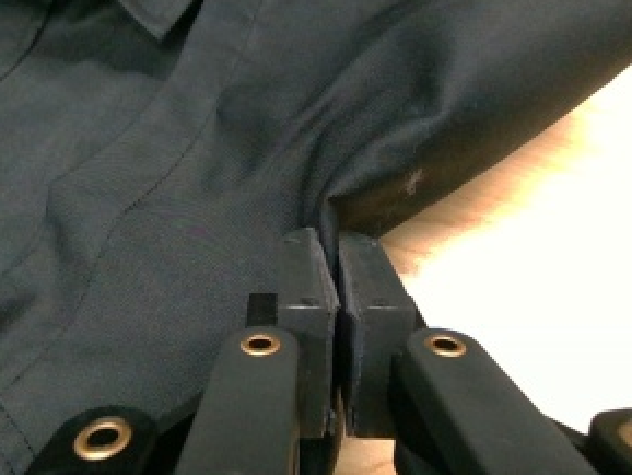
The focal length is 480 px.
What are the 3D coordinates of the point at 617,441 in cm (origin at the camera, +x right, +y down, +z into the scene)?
(3.5, 2.4, 5.7)

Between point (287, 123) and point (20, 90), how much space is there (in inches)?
4.30

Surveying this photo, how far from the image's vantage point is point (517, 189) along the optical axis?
153 mm

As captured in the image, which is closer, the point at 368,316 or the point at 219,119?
the point at 368,316

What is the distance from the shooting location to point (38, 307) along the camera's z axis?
5.10 inches

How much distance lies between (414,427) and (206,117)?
0.124 m

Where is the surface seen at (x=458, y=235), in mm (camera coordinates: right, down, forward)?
(43, -1, 147)

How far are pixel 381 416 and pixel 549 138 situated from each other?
12.1 cm

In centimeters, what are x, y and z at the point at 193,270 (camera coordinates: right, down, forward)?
(-3.4, 0.9, 12.9)

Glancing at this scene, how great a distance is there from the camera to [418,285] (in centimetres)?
14.1

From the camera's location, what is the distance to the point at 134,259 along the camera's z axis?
133 millimetres

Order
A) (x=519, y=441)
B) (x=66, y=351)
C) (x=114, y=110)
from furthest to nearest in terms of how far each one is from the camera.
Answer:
1. (x=114, y=110)
2. (x=66, y=351)
3. (x=519, y=441)

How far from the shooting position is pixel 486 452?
5.2 centimetres

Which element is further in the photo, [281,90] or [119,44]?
[119,44]

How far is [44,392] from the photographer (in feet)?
0.369

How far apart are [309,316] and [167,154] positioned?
100 mm

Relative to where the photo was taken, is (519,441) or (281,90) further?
(281,90)

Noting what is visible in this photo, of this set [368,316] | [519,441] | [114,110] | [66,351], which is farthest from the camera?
[114,110]

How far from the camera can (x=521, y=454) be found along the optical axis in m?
0.052

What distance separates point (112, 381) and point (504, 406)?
0.093 meters

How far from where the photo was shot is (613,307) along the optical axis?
0.137 metres

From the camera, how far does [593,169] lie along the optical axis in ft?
0.510
